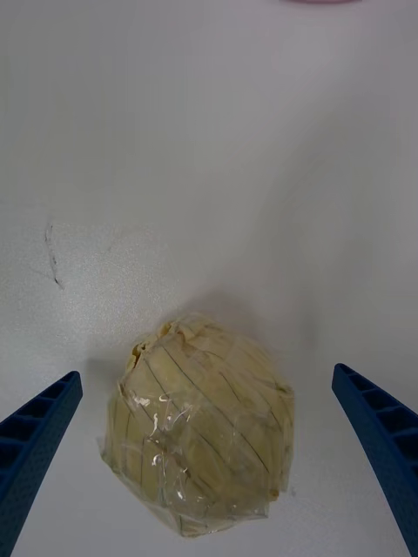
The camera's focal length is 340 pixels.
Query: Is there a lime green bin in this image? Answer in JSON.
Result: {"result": false}
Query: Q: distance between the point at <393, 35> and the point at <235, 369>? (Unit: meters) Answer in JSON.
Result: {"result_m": 0.150}
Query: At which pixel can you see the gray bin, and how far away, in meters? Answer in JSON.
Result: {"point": null, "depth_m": null}
